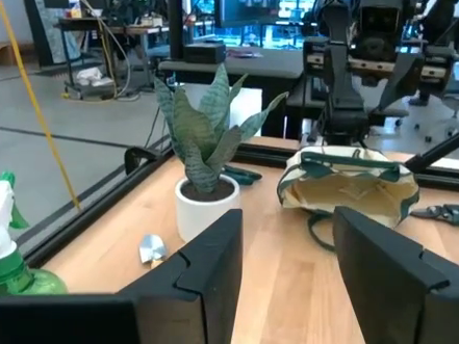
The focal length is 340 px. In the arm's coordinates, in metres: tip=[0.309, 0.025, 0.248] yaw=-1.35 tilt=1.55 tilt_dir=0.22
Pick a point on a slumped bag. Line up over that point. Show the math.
Slumped bag: pixel (348, 182)
Where the gripper would land: below the image
Offset right in the image: about 0.145 m
Offset up in the image: about 0.385 m
Image right, in the arm's axes = (cos(yaw), sin(yaw)) = (cos(-1.35), sin(-1.35)) = (0.219, -0.976)
Image up, in the arm's axes = (-sin(yaw), cos(yaw)) = (0.976, 0.219)
Move = offset right * image right + offset up * image up = 0.145 * (0.219, -0.976) + 0.385 * (0.976, 0.219) = (0.408, -0.057) m
Goal = tip + move = (0.309, 0.025) + (0.408, -0.057) = (0.717, -0.032) m
Distance to move = sqrt(0.408^2 + (-0.057)^2) = 0.412 m
Already lined up (within 0.02 m)? 0.412 >= 0.02, so no
